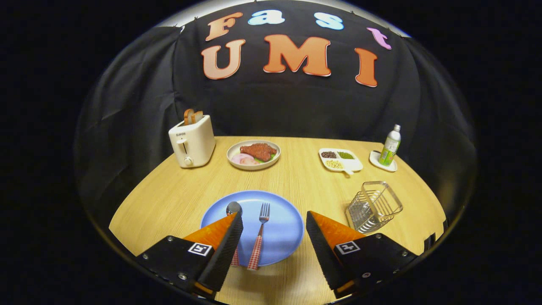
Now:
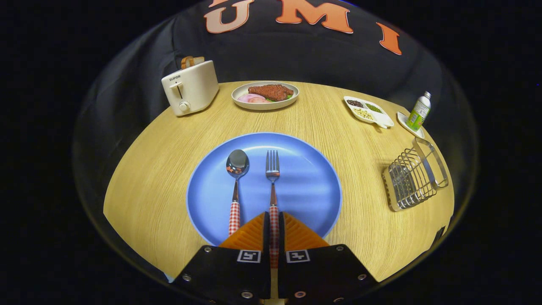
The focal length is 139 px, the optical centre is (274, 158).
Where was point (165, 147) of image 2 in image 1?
[175, 194]
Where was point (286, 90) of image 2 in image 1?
[270, 150]
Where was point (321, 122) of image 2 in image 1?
[296, 177]
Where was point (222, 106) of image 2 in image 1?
[220, 162]
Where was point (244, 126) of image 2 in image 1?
[237, 183]
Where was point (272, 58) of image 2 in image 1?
[259, 115]
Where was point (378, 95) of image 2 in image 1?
[355, 137]
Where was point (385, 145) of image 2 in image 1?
[351, 188]
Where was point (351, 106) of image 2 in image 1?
[324, 159]
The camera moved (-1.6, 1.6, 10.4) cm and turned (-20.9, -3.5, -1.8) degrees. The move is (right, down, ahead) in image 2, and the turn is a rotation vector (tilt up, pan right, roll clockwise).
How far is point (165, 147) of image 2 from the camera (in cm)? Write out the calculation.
In image 1: (175, 194)
Lens distortion: too large to triangulate
Estimated depth ≈ 25.7 cm
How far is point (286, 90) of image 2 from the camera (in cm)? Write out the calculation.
In image 1: (270, 150)
Lens distortion: too large to triangulate
Estimated depth ≈ 38.3 cm
